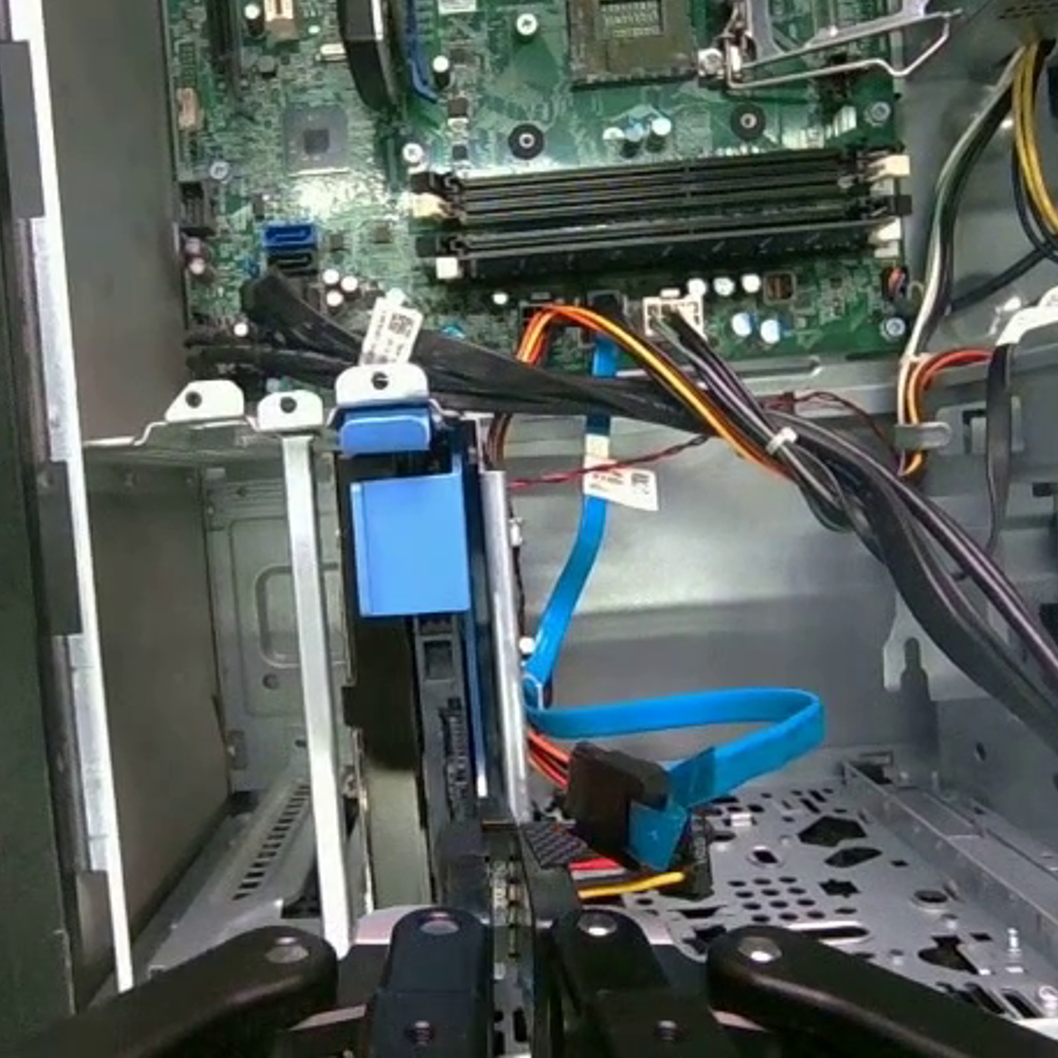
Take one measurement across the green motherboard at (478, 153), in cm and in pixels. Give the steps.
True size ≈ 23.1 cm
Edge pixels: (177, 153), (873, 153)
Apparent size = 873 - 177 = 696 px
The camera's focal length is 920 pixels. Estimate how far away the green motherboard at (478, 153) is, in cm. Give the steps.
Depth = focal length * true size / apparent size = 920 * 23.1 / 696 = 30.5 cm
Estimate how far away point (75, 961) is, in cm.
16.6
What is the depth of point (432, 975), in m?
0.10
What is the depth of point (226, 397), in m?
0.18
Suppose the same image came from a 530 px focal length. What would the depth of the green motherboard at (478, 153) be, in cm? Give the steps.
Depth = focal length * true size / apparent size = 530 * 23.1 / 696 = 17.6 cm
